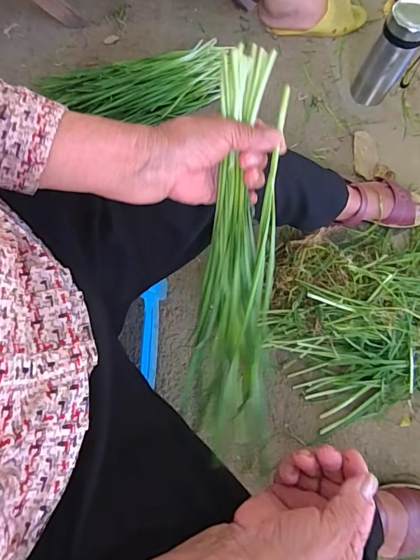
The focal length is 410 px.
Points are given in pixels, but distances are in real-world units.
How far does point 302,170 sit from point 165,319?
396 millimetres

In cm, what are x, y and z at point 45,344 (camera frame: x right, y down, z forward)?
(-11.8, 4.4, 30.6)

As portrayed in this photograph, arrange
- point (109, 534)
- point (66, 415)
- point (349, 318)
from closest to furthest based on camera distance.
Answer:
point (66, 415)
point (109, 534)
point (349, 318)

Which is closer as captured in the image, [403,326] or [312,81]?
[403,326]

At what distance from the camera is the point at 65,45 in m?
0.92

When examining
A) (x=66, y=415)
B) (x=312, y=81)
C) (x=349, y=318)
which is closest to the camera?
(x=66, y=415)

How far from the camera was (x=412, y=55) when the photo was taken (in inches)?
29.53

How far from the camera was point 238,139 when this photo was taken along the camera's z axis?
337mm

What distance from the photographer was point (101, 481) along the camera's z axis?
364 mm

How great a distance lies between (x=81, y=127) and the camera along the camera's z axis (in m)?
0.30

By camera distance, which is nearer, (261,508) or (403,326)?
(261,508)

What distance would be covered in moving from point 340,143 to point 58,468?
0.83 metres

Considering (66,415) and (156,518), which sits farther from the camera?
(156,518)

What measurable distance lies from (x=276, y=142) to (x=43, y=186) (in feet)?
0.66

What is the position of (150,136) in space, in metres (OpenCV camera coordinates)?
(-0.048, -0.117, 0.317)

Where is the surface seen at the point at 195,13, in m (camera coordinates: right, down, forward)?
(-0.036, -0.676, 0.945)

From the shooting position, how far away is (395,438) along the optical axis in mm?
769

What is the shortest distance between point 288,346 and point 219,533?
0.46m

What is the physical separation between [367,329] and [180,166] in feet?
1.74

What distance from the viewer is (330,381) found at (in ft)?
2.56

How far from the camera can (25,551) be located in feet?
1.01

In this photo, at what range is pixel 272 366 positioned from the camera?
0.79m

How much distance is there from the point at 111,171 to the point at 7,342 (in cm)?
14.7
